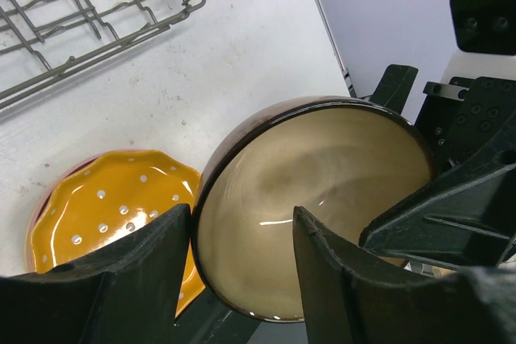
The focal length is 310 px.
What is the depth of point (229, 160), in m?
0.13
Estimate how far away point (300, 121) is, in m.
0.14
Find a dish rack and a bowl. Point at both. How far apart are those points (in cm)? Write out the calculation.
Dish rack: pixel (16, 29), depth: about 30.2 cm
Bowl: pixel (328, 154), depth: about 16.2 cm
Gap in the image plane: about 30.4 cm
Depth gap = 30.2 - 16.2 = 14.0 cm
Total distance = sqrt(gap in the image plane^2 + depth gap^2) = sqrt(30.4^2 + 14.0^2) = 33.5 cm
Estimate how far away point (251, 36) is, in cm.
51.1
